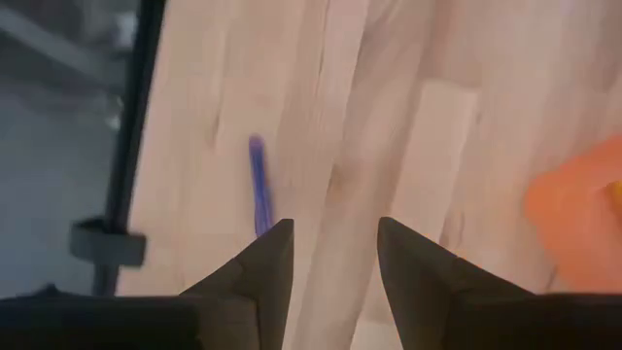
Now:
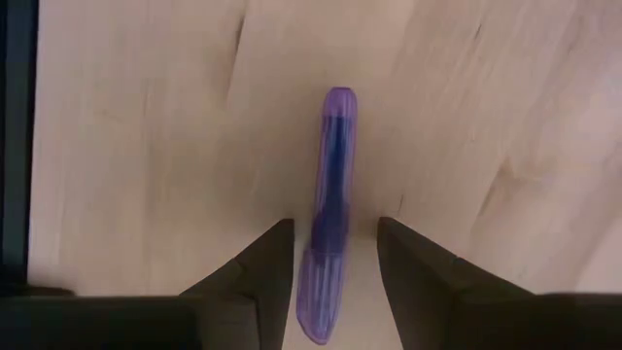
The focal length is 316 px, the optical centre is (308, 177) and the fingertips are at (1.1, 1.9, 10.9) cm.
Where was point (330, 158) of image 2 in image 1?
[256, 172]
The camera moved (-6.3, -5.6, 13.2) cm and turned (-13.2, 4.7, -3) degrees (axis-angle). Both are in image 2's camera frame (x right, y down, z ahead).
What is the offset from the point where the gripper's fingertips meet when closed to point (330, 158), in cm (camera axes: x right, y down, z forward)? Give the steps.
Match in image 1: (256, 172)
Lens distortion: small
With the camera's turn undone = (256, 172) rotated by (13.2, -4.7, 3) degrees = (229, 93)
Shift in x = 229 − 330 = -101 px
Pixels from centre = 229 − 308 = -79 px
Depth = (focal length × move right − pixels from centre × move ahead) ÷ shift = (316 × (-6.3) − (-79) × 13.2) ÷ (-101) = (-1990.8 − (-1042.8)) ÷ (-101) = -948 ÷ (-101) = 9.4 cm
Right of the camera = (x − centre x) × depth ÷ focal length = (330 − 308) × 9.4 ÷ 316 = 0.7 cm
Down from the camera = (y − centre y) × depth ÷ focal length = (158 − 177) × 9.4 ÷ 316 = -0.6 cm
From the fingertips = (right, down, depth) − fingertips = (0.7, -0.6, 9.4) − (1.1, 1.9, 10.9) = (-0.4, -2.5, -1.5) cm
Between the fingers? no
